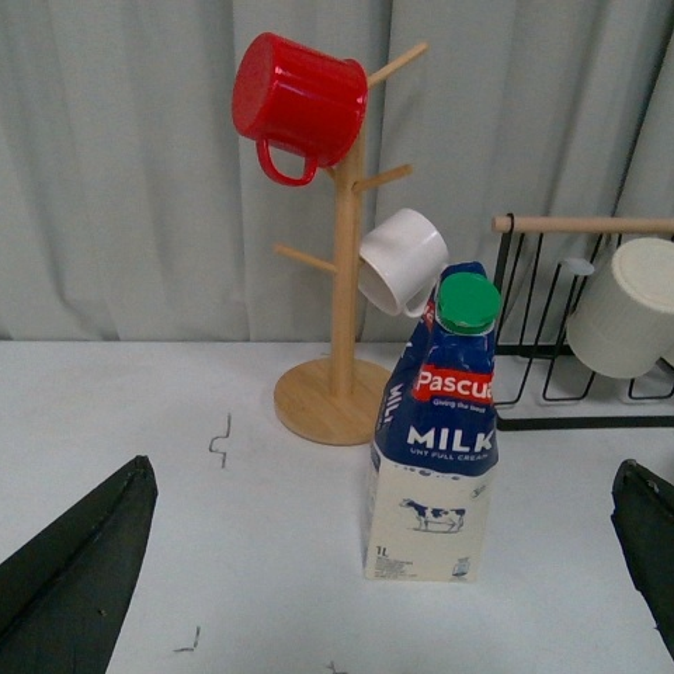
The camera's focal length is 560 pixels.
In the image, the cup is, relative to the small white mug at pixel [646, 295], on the left.
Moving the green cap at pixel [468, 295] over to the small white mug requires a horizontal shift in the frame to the right.
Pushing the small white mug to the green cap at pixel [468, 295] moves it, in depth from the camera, closer
